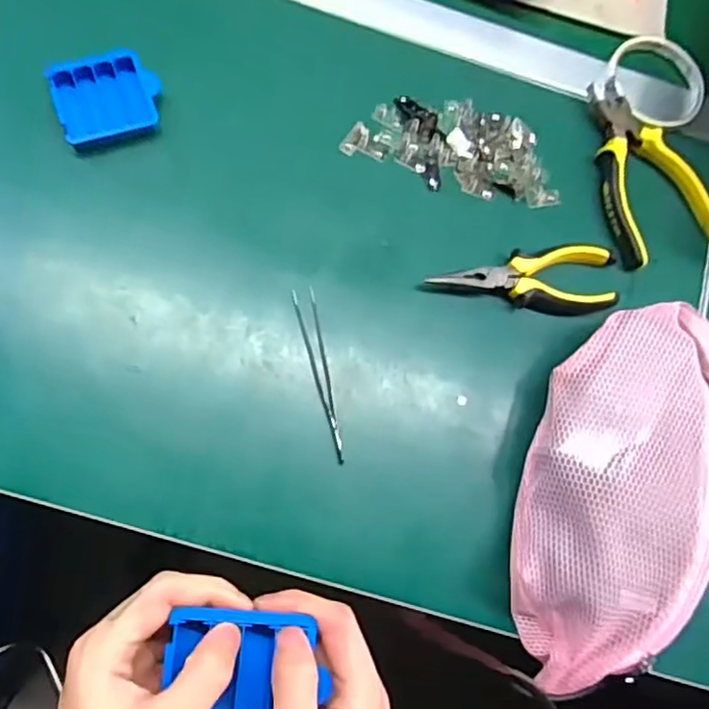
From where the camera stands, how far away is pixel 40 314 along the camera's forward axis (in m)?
0.453

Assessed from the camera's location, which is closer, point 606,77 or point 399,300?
point 399,300

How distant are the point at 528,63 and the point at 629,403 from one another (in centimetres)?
30.9

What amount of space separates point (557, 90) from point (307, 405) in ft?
1.126

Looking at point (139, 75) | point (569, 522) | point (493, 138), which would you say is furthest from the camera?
point (493, 138)

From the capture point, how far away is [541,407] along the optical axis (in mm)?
491

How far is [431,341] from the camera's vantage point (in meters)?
0.507

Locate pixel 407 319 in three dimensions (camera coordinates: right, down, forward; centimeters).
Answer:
(4.0, -2.6, 50.8)

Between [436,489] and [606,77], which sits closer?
[436,489]

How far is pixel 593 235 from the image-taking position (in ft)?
1.761

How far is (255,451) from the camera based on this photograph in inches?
18.00

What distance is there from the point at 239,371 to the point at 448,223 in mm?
210

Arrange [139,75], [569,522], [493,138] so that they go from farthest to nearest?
1. [493,138]
2. [139,75]
3. [569,522]

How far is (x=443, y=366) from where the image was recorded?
50.2cm

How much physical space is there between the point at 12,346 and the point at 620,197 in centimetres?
48.3

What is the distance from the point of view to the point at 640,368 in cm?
46.5

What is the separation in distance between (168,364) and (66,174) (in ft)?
0.572

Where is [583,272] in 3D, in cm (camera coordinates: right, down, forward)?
(18.6, -6.6, 54.4)

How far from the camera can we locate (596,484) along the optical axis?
1.418 feet

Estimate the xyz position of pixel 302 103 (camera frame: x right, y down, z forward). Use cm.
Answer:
(-4.4, -20.5, 53.6)

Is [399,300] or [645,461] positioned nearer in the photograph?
[645,461]

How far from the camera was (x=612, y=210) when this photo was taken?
0.542 metres

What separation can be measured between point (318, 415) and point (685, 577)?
0.873 feet
